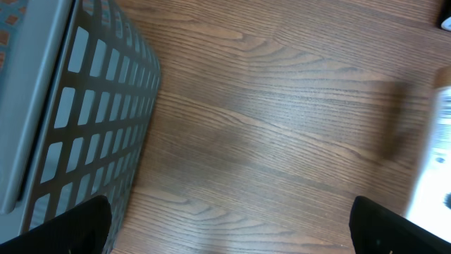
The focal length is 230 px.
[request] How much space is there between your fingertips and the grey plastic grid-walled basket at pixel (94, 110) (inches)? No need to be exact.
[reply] 5 inches from the fingertips.
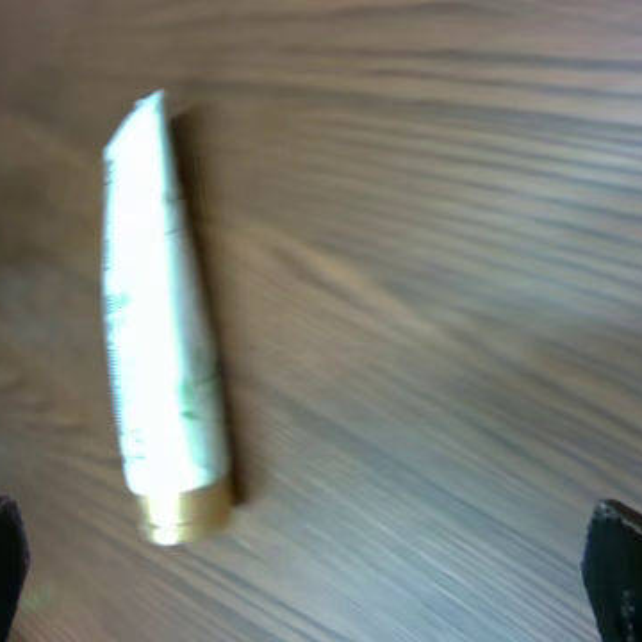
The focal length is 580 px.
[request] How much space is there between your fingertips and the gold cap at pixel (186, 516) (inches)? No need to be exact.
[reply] 8 inches from the fingertips.
